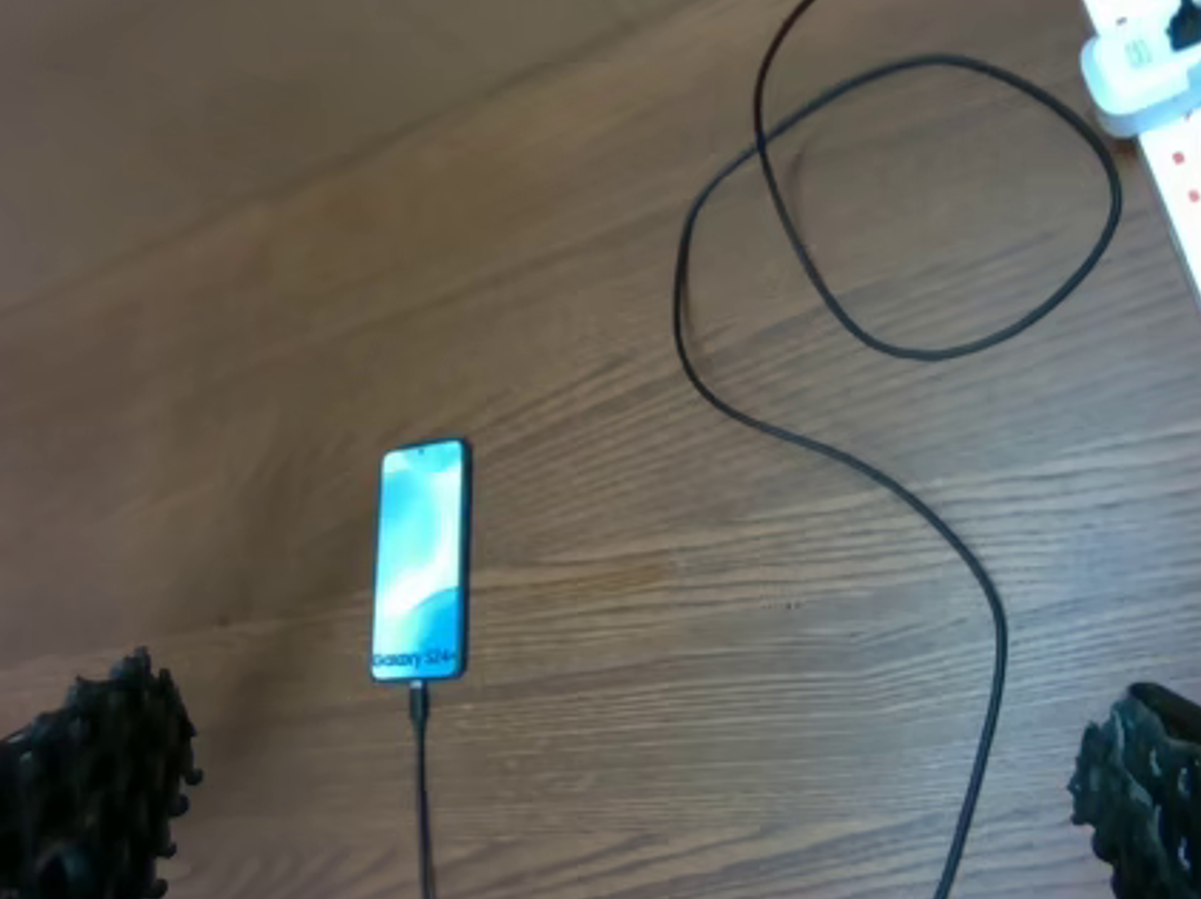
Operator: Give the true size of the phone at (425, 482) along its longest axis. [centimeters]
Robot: Around 15.6cm long.
